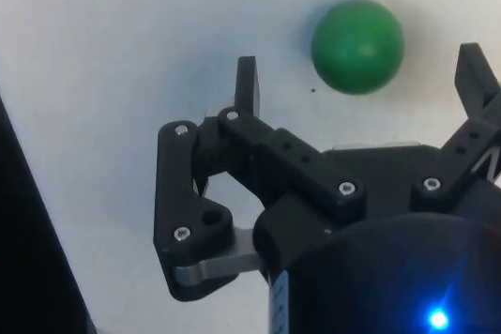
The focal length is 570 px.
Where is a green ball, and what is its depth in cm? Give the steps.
Position in the image: (358, 37)
Edges: (311, 46), (403, 46)
Span in pixels = 403 - 311 = 92 px
Actual span ~ 4.2 cm
Depth = focal length * actual span / span in pixels = 570 * 4.2 / 92 = 26.0 cm
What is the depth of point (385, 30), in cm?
25.2
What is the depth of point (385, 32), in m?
0.25
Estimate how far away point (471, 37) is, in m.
0.28
